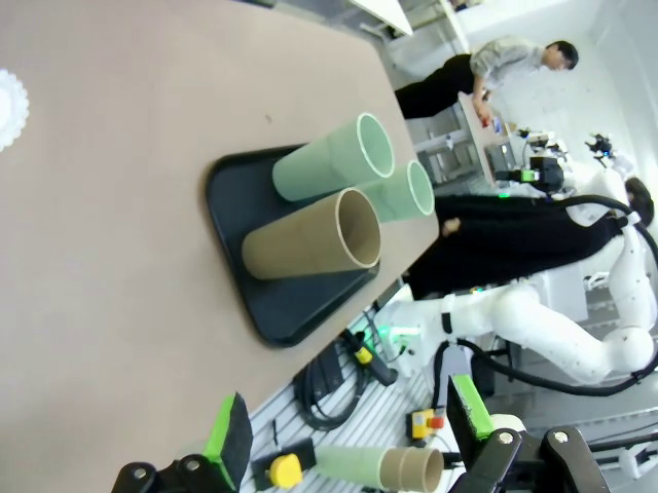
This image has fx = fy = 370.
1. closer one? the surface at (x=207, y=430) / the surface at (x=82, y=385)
surface at (x=82, y=385)
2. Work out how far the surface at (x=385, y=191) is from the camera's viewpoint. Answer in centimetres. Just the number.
55.1
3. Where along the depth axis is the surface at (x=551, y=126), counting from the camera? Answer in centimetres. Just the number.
392.9
